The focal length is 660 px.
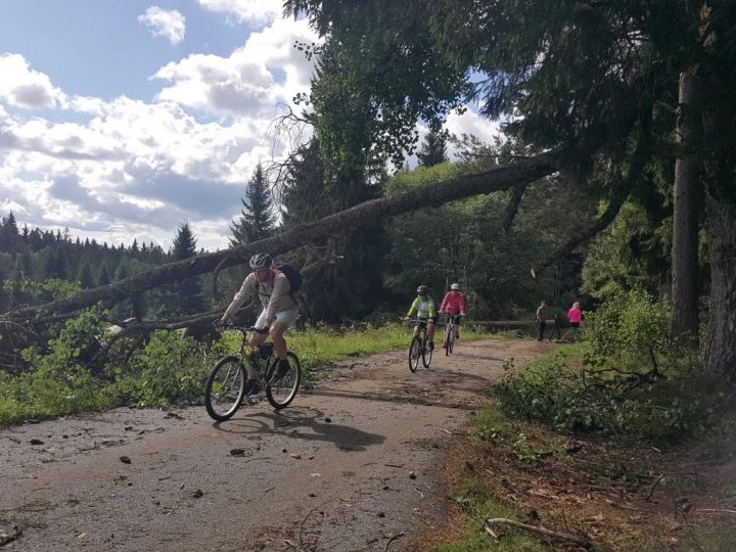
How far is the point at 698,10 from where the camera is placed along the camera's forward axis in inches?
347

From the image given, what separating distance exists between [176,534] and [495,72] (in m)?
8.77

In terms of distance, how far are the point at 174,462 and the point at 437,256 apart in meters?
41.9

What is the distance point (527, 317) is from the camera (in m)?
46.8

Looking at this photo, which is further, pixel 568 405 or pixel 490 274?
pixel 490 274

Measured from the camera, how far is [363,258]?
4542 cm

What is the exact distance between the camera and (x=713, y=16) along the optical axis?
8.96 meters

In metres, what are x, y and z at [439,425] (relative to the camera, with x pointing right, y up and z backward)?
(0.86, -1.83, -8.14)

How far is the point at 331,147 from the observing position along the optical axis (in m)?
14.2

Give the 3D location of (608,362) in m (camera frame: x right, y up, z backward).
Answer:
(4.81, -1.73, -13.59)

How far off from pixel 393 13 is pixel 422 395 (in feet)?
20.2

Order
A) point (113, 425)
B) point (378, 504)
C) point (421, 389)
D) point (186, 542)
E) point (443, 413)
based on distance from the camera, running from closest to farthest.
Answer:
point (186, 542)
point (378, 504)
point (113, 425)
point (443, 413)
point (421, 389)

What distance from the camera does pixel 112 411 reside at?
332 inches

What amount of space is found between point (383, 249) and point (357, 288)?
386 cm

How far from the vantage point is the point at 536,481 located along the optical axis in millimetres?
6216

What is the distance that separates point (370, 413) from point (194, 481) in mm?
3726

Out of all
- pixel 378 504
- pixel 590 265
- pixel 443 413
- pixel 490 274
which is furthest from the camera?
pixel 490 274

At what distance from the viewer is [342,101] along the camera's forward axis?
13628 millimetres

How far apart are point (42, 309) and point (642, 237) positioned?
13.0 m

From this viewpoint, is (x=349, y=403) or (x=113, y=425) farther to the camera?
(x=349, y=403)

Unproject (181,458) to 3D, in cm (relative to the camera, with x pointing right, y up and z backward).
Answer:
(-172, -168, -596)

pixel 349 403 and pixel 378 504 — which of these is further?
pixel 349 403

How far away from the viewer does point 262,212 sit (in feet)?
170
